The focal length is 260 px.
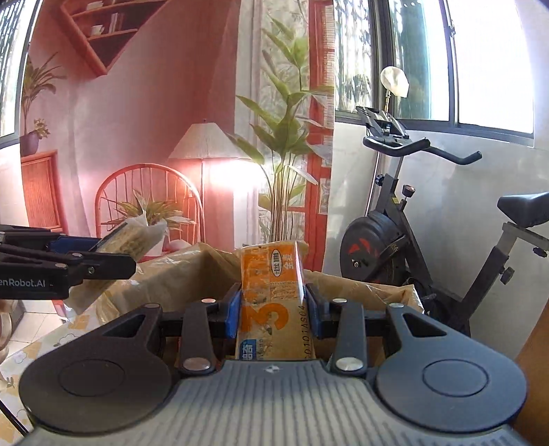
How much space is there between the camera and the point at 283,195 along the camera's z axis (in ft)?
3.162

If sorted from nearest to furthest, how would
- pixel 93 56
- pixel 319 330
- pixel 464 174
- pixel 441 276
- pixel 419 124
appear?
pixel 319 330
pixel 93 56
pixel 464 174
pixel 441 276
pixel 419 124

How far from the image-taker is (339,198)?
1.396 meters

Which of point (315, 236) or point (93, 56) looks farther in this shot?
point (315, 236)

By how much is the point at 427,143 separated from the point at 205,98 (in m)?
0.698

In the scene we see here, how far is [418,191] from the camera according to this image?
3.875 feet

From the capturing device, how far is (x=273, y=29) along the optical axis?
75.1cm

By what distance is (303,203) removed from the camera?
0.998 m

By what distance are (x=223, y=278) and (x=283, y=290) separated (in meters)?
0.247

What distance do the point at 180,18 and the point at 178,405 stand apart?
0.989 m

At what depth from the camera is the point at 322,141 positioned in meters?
0.945

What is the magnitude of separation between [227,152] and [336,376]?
0.861m

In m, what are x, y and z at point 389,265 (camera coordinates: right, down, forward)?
(0.493, 0.180, 1.026)

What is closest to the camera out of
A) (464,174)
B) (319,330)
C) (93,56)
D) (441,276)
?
(319,330)

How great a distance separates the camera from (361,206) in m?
1.449

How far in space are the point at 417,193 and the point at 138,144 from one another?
1268 millimetres

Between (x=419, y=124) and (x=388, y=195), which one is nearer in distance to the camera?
(x=388, y=195)

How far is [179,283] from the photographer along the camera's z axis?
0.328m

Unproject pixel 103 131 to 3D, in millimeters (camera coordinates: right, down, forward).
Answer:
(-561, -304, 684)

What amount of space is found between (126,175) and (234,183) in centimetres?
37.9

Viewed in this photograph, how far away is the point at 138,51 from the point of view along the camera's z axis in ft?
2.074

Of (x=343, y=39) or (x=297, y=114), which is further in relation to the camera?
(x=343, y=39)

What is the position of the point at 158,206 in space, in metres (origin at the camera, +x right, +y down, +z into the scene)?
(-0.395, -0.057, 0.828)
